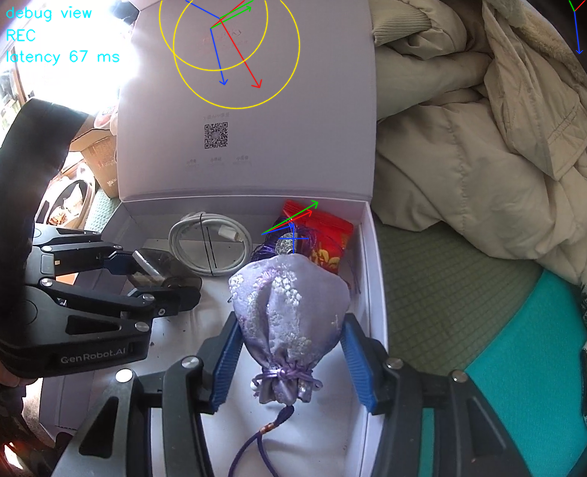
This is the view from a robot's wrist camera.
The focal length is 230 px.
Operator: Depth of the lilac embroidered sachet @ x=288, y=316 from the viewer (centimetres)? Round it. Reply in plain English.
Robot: Close to 10 centimetres.
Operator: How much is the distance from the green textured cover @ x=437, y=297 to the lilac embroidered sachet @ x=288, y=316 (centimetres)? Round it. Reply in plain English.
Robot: Looks like 15 centimetres.
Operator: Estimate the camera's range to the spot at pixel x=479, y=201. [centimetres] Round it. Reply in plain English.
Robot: Close to 17 centimetres.
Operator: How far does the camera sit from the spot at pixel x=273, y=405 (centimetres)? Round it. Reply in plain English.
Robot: About 12 centimetres from the camera.
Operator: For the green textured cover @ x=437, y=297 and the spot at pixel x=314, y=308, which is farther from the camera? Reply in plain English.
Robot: I'd go with the green textured cover @ x=437, y=297.
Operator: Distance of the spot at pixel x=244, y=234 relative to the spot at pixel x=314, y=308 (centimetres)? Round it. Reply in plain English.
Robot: roughly 10 centimetres
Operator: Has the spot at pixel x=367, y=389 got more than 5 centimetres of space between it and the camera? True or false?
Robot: true
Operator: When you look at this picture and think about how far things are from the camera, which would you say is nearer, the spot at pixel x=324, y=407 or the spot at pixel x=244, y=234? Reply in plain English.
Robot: Pretty sure it's the spot at pixel x=324, y=407.
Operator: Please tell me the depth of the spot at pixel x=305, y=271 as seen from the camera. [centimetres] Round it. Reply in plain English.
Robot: Looks like 11 centimetres.
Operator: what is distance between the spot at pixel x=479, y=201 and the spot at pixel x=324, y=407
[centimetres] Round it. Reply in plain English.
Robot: That's roughly 22 centimetres.
